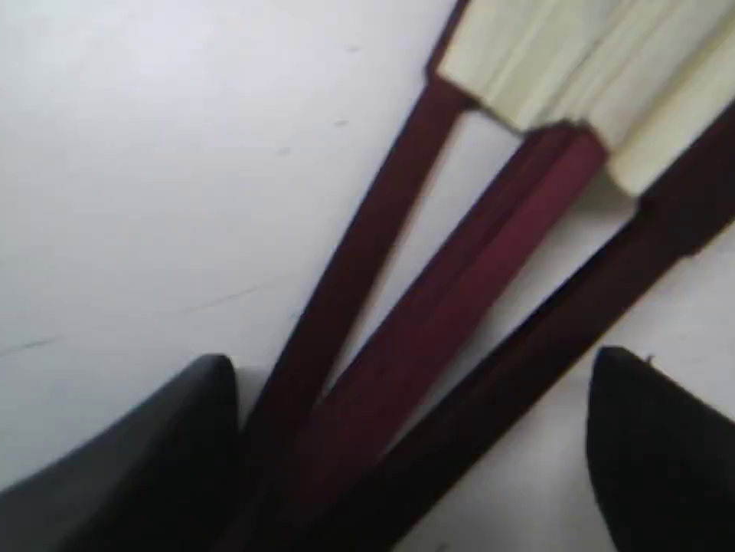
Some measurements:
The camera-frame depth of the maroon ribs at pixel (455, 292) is 13.1 centimeters.
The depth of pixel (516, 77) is 13.3 centimeters.
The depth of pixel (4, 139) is 13.1 centimeters.
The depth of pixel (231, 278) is 13.7 centimeters.
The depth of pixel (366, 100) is 13.6 centimeters.
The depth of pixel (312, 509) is 13.7 centimeters.
